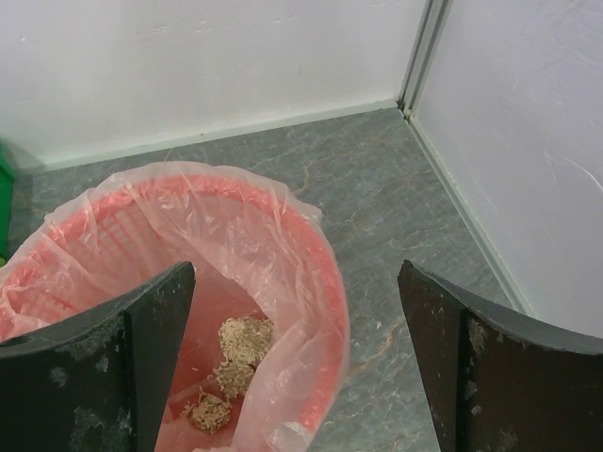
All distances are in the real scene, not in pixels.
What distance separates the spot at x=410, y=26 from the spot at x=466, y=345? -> roughly 63.7 cm
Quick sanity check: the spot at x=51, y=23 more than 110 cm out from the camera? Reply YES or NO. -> NO
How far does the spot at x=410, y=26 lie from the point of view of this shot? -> roughly 60.0 cm
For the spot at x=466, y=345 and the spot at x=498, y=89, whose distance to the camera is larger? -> the spot at x=498, y=89
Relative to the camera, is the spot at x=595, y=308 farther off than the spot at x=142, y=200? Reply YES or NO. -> YES
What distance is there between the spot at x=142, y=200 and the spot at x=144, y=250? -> roughly 5.5 cm
